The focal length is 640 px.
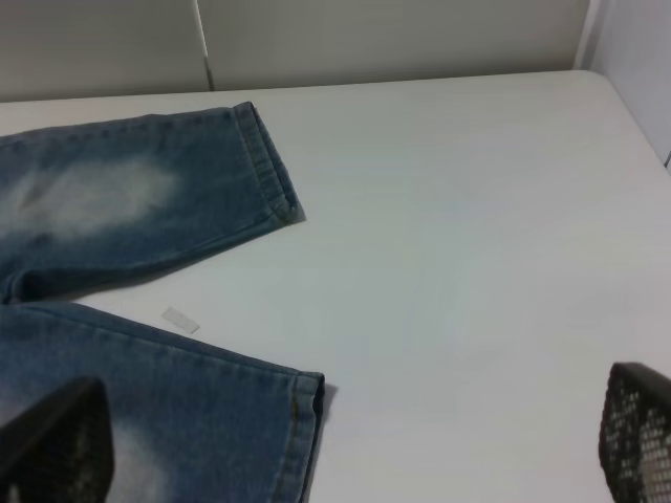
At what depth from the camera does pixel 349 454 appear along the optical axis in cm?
39.6

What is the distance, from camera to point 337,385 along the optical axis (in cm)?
42.9

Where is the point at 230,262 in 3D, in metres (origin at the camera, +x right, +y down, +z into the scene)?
(-0.085, 0.007, 0.506)

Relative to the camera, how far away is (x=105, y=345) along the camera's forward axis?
442mm

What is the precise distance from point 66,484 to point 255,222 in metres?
0.444

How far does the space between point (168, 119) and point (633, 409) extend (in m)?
0.584

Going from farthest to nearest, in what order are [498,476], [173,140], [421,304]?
[173,140]
[421,304]
[498,476]

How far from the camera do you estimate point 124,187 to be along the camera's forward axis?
561mm

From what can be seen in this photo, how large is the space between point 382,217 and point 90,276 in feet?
0.772

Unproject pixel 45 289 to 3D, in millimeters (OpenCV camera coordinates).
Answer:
(-217, 27, 478)

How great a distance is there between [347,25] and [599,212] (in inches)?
12.64

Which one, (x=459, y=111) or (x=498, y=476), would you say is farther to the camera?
(x=459, y=111)

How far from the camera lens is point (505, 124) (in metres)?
0.629

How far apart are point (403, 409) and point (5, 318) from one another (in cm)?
28.0

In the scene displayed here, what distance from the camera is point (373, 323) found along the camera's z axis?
0.463 meters

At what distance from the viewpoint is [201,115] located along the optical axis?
629mm

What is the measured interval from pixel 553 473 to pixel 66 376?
31.5 centimetres

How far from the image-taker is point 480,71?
0.731 meters

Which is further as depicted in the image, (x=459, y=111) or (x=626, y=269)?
(x=459, y=111)

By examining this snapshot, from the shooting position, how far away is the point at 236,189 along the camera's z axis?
56.0 cm

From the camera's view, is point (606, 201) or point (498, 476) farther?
point (606, 201)

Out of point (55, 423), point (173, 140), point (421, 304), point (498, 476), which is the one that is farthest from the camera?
point (173, 140)

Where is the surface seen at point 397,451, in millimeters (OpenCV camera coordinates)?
(37, 122, 397)
